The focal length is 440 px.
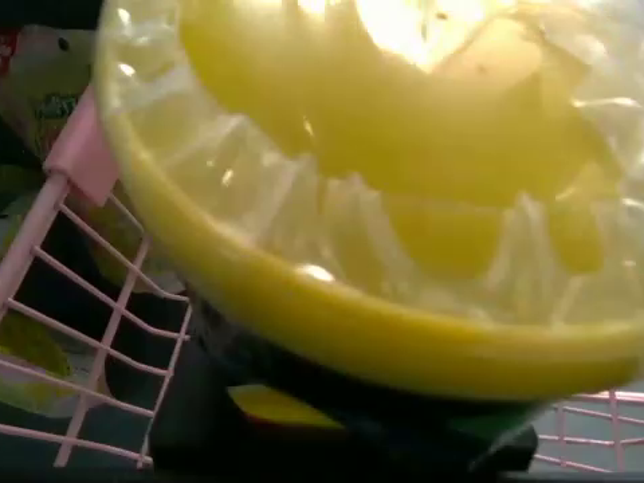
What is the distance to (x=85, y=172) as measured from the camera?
17.2cm

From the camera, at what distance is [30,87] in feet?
0.894

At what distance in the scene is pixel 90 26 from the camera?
10.46 inches

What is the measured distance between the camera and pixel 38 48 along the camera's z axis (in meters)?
0.261

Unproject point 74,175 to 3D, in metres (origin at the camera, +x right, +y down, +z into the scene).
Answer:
(-0.098, -0.026, 0.167)

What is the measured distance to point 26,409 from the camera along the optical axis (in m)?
0.328

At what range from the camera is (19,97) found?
0.279 meters

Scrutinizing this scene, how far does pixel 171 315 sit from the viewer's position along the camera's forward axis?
386mm

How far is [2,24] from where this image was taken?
0.865 ft

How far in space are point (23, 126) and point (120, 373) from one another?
20.0 centimetres

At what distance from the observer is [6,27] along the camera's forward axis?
264 mm

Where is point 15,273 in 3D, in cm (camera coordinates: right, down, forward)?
(-10.7, 1.1, 14.5)

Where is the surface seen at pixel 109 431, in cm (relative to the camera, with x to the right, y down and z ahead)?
(-16.5, 14.7, 32.9)
